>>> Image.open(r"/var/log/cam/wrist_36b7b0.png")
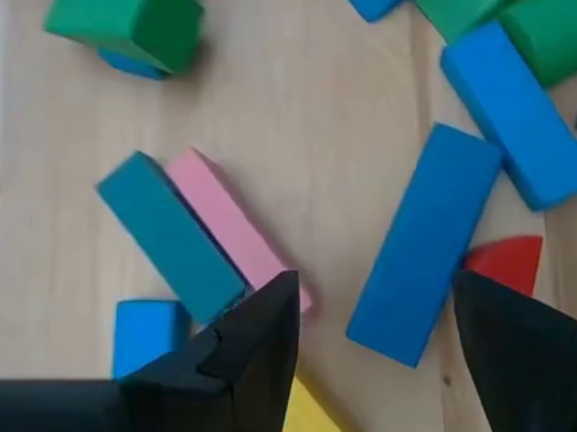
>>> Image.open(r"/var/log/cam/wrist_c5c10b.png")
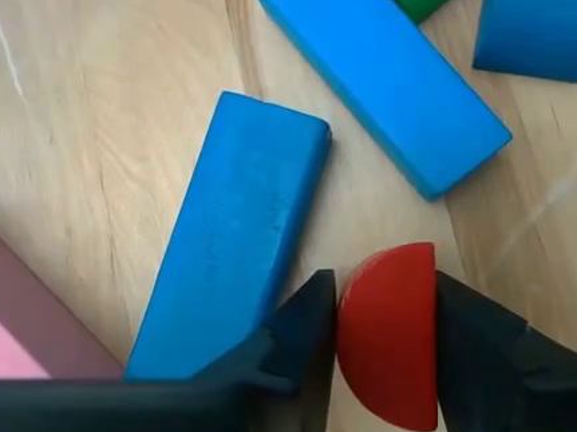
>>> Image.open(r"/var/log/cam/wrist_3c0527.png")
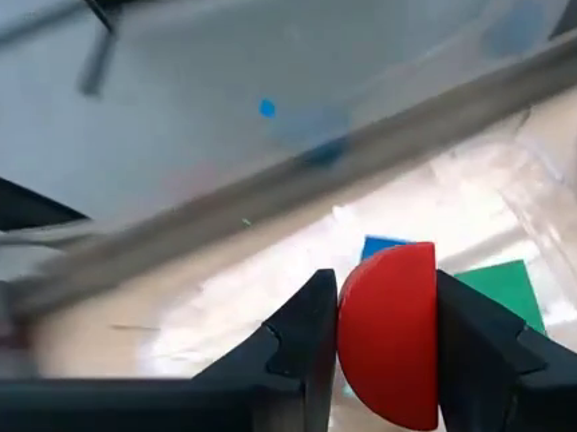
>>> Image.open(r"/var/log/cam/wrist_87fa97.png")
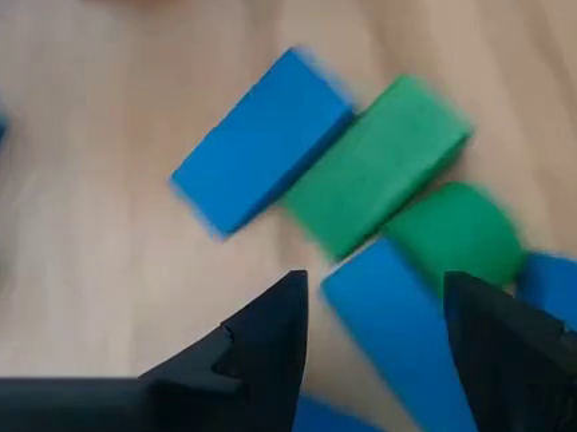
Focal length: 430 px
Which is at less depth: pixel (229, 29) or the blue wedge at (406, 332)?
the blue wedge at (406, 332)
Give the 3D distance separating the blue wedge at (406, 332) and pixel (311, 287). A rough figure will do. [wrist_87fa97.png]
about 3 centimetres
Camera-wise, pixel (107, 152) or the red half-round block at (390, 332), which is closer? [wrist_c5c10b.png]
the red half-round block at (390, 332)
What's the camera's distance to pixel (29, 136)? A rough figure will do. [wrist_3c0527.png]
about 132 centimetres
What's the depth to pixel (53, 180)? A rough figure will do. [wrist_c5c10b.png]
about 13 centimetres
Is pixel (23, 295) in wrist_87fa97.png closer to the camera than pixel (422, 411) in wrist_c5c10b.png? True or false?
false
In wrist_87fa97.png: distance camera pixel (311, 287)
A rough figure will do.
about 14 centimetres
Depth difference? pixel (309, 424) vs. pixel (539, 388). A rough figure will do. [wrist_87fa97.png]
about 5 centimetres
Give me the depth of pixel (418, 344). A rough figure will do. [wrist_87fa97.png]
about 12 centimetres
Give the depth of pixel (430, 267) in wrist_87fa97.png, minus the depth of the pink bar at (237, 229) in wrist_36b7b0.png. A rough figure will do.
-4 centimetres
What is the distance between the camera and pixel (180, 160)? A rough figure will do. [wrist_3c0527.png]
about 121 centimetres
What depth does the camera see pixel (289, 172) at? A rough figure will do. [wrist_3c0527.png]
about 21 centimetres
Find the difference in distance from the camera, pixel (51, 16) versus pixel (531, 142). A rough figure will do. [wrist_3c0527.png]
about 122 centimetres
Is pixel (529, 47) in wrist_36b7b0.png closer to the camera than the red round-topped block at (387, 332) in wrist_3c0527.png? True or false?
false
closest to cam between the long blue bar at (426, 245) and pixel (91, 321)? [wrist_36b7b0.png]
the long blue bar at (426, 245)
